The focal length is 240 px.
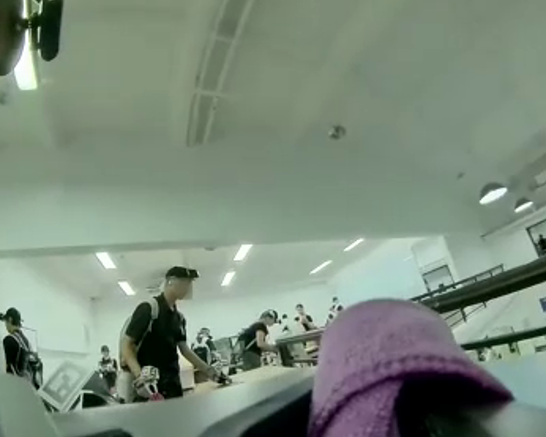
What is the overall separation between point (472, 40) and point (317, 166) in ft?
8.56

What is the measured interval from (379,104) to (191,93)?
2245 millimetres

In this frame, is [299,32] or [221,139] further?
[221,139]

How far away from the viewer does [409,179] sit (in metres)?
3.92

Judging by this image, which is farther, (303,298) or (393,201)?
(303,298)

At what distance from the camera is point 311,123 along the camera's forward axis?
314.5 cm

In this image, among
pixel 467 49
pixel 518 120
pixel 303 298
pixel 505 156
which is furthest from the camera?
pixel 303 298

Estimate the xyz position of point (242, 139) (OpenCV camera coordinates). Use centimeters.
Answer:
(-43.0, -104.2, 324.3)

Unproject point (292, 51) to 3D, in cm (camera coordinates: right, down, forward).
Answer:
(11.0, -175.0, 230.1)

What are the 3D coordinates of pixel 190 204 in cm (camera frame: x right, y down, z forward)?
(-94.0, -16.6, 280.2)

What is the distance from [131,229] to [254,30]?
2315 mm

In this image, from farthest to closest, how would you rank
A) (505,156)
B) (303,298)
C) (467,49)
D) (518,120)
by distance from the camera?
1. (303,298)
2. (505,156)
3. (518,120)
4. (467,49)

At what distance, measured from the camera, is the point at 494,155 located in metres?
3.20

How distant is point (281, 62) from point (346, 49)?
2.289 feet

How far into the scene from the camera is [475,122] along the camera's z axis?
108.11 inches

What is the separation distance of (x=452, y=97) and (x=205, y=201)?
3.48 m

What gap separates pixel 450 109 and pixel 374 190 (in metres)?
1.71

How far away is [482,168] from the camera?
11.575 feet

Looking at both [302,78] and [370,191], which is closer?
[302,78]

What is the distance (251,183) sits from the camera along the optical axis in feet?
10.09

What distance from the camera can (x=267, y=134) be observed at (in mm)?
3286

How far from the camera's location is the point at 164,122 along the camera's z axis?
2.72m

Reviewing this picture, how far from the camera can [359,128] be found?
3.17 metres
